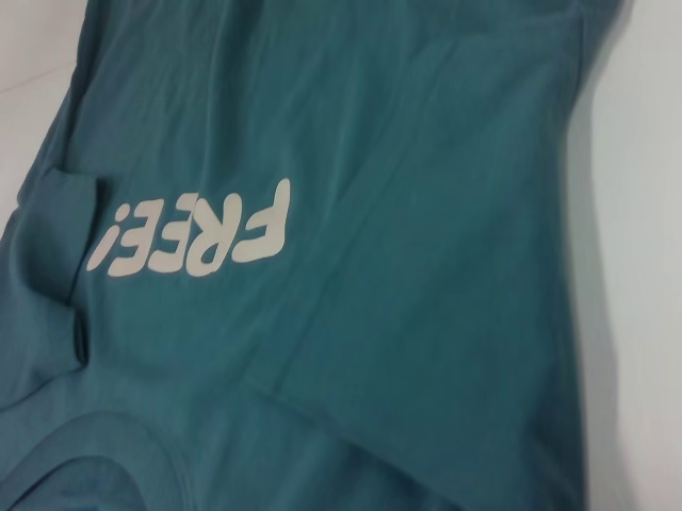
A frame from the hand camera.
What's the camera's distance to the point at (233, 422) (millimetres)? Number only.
302

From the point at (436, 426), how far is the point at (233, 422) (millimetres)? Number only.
106

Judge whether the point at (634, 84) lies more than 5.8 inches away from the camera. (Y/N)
Y.

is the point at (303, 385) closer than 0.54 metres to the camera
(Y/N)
Y.

